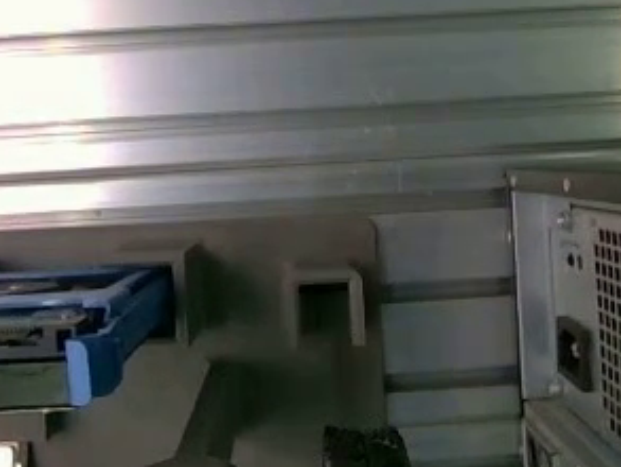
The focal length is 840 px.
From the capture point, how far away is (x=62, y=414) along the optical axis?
37.4 cm

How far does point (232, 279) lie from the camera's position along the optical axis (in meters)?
0.373

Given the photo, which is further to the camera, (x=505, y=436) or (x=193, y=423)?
(x=505, y=436)

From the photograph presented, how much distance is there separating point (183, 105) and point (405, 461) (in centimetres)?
25.0

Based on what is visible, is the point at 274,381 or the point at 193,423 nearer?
the point at 193,423

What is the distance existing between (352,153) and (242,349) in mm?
98

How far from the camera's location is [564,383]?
0.358 meters

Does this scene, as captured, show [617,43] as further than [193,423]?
Yes

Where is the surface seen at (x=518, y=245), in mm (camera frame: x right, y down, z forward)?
(91, 5, 368)

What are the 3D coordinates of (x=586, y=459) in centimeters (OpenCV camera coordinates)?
(9.6, 7.8, 30.2)

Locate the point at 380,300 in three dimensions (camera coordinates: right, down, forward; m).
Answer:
(0.031, 0.029, 0.380)

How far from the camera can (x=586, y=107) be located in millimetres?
375

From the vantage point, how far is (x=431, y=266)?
1.242ft

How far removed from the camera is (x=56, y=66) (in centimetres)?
36.8

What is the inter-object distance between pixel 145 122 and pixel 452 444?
0.650 feet

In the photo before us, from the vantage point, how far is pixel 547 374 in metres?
0.370

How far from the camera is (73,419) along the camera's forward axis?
374mm

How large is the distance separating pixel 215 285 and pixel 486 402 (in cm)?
13.2

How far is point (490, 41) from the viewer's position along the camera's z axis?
1.217 feet

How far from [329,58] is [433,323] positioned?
12.7 cm
